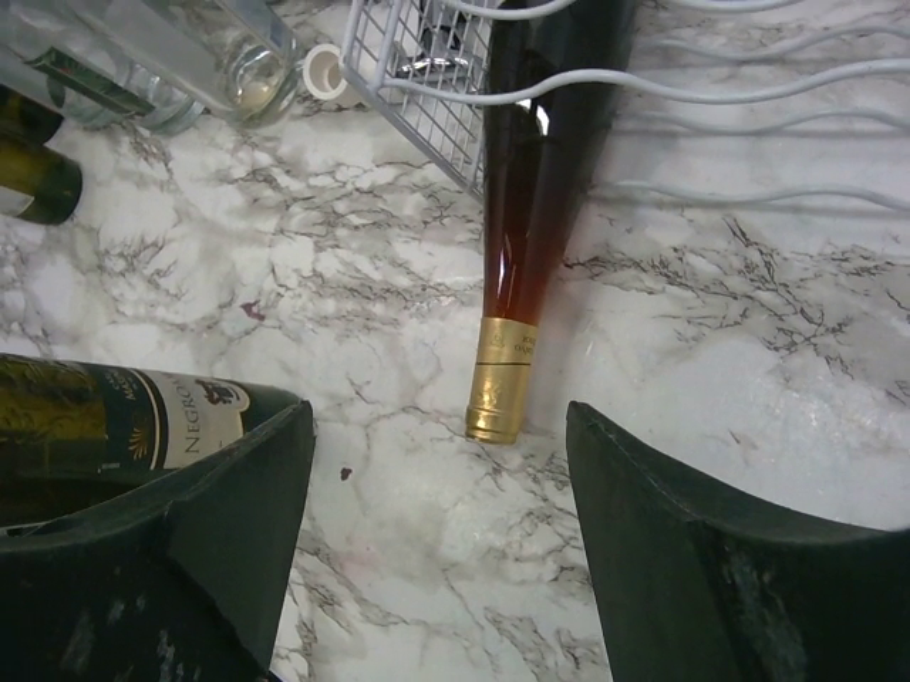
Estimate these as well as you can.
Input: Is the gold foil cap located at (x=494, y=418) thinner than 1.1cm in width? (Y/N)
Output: N.
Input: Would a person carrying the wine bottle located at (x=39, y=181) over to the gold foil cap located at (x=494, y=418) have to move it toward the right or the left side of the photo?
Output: right
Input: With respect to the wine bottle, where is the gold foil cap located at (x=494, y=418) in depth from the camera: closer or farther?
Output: closer
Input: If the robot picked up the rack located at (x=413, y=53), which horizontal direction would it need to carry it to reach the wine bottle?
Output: left
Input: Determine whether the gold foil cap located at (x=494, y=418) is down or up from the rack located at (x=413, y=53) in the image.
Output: down
